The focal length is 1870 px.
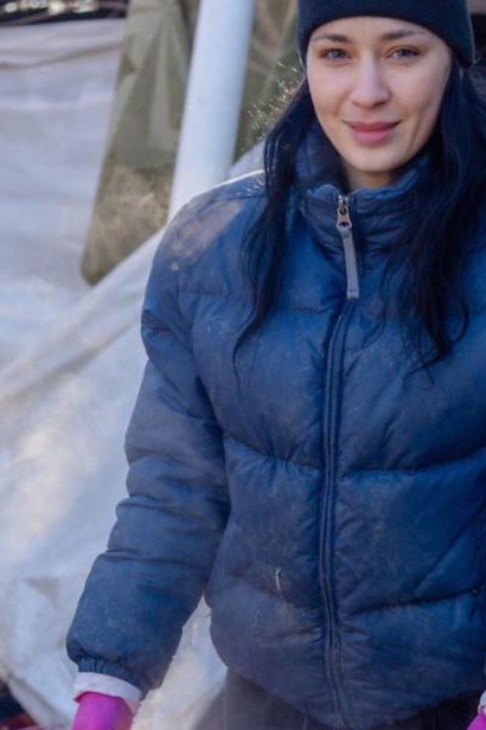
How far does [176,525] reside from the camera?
2.66m

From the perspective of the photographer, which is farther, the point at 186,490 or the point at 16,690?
the point at 16,690

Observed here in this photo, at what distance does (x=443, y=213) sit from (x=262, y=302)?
0.90 feet

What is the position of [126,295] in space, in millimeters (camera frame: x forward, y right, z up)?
(5323, -328, 194)

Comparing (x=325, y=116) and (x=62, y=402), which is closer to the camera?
(x=325, y=116)

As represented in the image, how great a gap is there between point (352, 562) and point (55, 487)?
2953mm

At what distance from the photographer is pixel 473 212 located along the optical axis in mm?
2507

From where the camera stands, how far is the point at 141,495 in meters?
2.67

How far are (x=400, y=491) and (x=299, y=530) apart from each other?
0.15 m

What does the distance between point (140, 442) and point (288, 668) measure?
0.40 meters

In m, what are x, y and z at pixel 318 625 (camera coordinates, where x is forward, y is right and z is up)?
(2.49, 0.10, -0.35)

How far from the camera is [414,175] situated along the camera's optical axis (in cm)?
251

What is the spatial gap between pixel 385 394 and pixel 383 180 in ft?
1.10

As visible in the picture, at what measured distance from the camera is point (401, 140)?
252 cm

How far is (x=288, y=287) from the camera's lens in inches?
100

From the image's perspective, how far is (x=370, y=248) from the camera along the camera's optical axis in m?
2.52

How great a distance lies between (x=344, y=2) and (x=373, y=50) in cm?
7

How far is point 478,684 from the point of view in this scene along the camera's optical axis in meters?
2.50

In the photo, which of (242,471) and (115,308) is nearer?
(242,471)

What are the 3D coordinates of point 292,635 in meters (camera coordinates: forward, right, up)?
(2.51, 0.07, -0.37)

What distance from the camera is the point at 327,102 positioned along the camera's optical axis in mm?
2538
